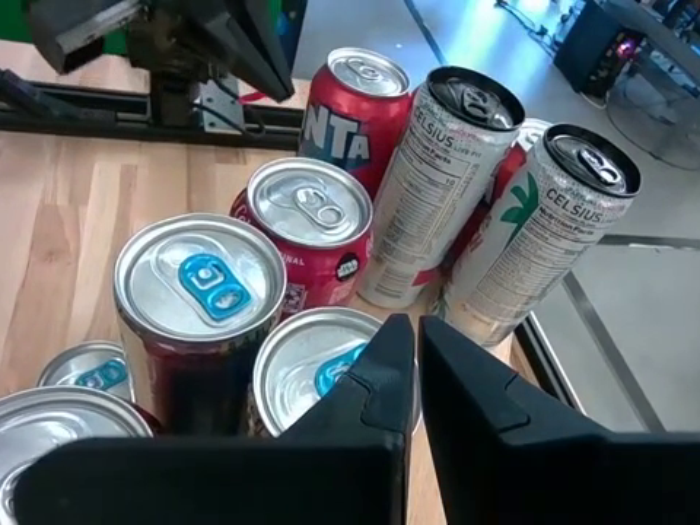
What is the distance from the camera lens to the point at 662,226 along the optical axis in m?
2.314

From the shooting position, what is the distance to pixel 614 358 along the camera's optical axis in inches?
65.96

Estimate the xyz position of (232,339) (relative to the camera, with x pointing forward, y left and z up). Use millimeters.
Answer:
(143, 34, -23)

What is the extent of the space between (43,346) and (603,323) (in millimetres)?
1853

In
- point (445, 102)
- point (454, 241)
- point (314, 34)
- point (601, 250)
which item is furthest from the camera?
point (314, 34)

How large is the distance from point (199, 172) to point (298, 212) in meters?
0.423

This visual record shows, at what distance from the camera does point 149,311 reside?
14.3cm

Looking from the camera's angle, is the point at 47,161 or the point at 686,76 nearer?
the point at 47,161

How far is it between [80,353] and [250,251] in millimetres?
172

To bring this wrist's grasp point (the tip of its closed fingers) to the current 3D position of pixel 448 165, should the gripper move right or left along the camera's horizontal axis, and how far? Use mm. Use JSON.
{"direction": "right", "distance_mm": 32}

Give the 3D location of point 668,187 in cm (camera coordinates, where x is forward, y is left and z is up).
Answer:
(259.2, -183.4, 43.2)

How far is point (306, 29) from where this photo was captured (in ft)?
8.949

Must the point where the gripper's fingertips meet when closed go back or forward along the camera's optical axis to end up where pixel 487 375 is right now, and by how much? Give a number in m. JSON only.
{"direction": "back", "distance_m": 0.035}

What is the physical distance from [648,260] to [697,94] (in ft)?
5.216

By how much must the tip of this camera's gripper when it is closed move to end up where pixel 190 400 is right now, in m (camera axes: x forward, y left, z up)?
(0.054, 0.071, -0.029)

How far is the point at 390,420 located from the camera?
0.201 ft

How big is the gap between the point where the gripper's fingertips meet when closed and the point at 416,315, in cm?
23.0

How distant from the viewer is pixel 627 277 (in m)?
1.992

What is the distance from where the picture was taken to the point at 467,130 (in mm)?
221

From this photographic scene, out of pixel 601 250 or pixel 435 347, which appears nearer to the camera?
pixel 435 347

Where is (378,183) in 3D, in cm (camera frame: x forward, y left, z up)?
(31.1, -1.9, 5.2)

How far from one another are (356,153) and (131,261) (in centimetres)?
17.6

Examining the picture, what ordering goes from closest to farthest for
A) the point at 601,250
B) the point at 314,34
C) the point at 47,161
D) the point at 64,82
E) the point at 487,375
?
1. the point at 487,375
2. the point at 47,161
3. the point at 64,82
4. the point at 601,250
5. the point at 314,34

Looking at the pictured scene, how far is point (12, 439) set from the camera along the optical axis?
122 mm

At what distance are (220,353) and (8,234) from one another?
1.422 ft

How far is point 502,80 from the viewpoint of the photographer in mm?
2949
